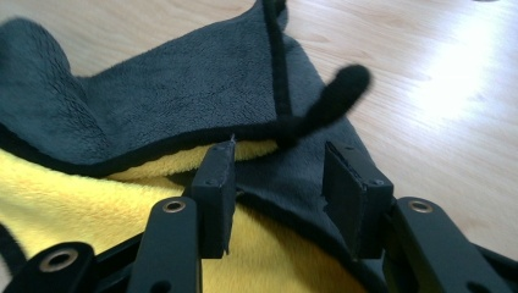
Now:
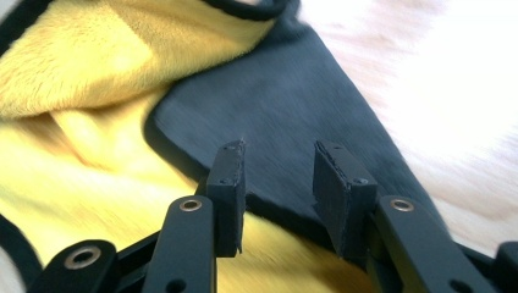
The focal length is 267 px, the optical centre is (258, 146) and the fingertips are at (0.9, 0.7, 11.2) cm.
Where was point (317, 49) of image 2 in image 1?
[301, 63]
